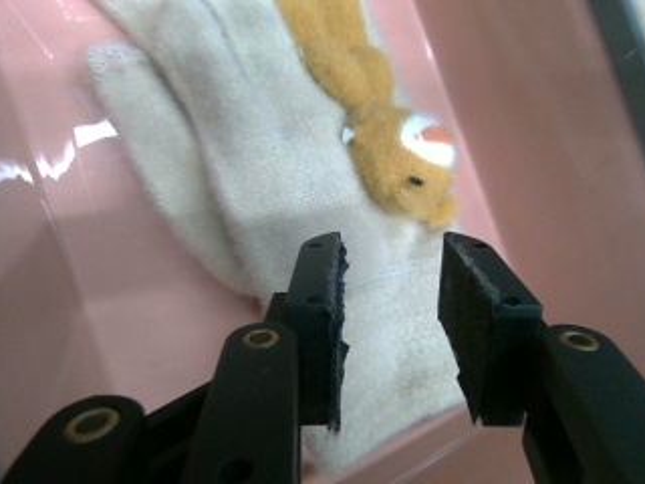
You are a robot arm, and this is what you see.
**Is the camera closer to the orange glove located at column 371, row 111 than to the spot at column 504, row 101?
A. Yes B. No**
A

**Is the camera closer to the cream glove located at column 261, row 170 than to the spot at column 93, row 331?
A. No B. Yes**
B

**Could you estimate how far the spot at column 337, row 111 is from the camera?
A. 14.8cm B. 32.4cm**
A

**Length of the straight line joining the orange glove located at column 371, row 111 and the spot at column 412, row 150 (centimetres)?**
2.0cm

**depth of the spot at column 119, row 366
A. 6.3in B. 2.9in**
A

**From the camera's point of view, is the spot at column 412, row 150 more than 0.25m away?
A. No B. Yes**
A

